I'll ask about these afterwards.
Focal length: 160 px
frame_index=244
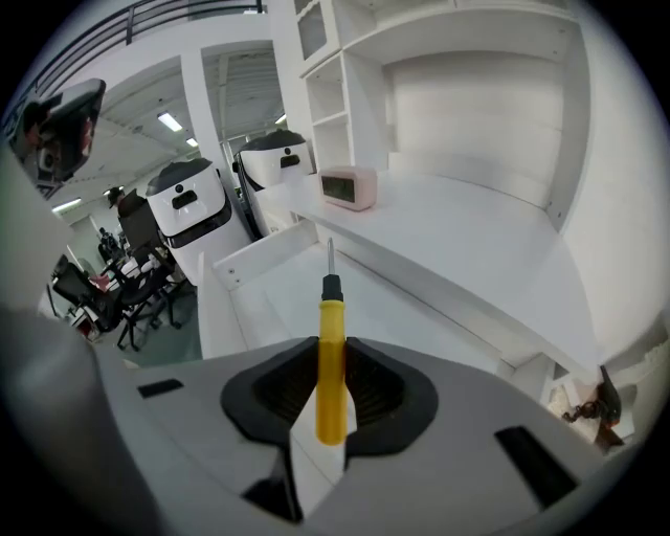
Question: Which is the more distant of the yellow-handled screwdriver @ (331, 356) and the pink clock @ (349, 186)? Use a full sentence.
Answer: As for the yellow-handled screwdriver @ (331, 356) and the pink clock @ (349, 186), the farther away is the pink clock.

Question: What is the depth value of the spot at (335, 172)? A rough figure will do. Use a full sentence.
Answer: The photo places the spot at (335, 172) at a depth of 0.28 metres.

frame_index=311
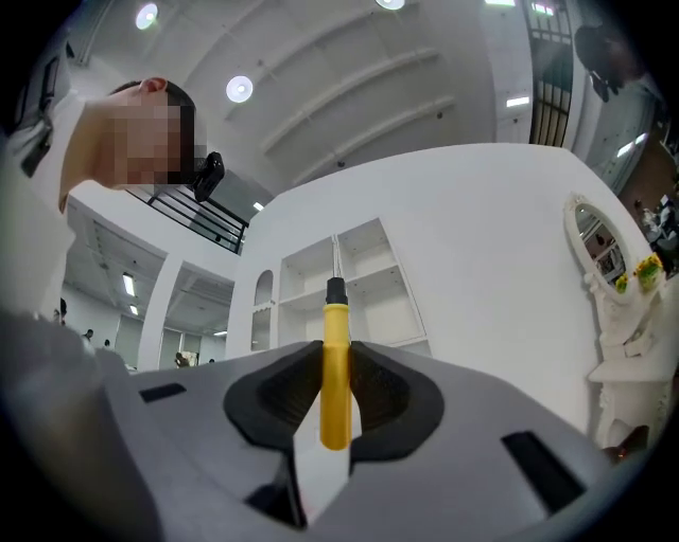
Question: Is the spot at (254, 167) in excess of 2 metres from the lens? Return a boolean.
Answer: True

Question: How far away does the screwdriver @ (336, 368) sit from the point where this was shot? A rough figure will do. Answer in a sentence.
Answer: The distance between the camera and the screwdriver @ (336, 368) comes out to 0.10 metres.

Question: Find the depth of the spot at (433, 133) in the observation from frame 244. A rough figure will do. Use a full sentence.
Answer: The estimated depth of the spot at (433, 133) in the observation from frame 244 from the camera is 0.48 metres.

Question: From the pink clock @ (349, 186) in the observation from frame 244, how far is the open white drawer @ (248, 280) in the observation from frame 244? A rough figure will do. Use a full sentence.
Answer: The pink clock @ (349, 186) in the observation from frame 244 and the open white drawer @ (248, 280) in the observation from frame 244 sit about 0.32 metres from each other.

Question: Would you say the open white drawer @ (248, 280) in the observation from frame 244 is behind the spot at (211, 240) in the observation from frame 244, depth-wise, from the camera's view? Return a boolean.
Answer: False

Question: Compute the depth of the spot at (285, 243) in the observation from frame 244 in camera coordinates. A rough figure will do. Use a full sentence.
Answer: Judging by eye, the spot at (285, 243) in the observation from frame 244 is 0.40 metres from the camera.

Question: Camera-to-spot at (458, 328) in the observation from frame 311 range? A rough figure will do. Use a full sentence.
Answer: Seen from the camera, the spot at (458, 328) in the observation from frame 311 lies at a depth of 0.61 metres.

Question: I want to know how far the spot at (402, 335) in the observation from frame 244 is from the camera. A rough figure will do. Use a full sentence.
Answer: Along the camera's viewing axis, the spot at (402, 335) in the observation from frame 244 is 0.22 metres out.

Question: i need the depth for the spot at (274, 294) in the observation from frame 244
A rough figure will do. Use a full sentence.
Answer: The spot at (274, 294) in the observation from frame 244 is at a depth of 0.32 metres.

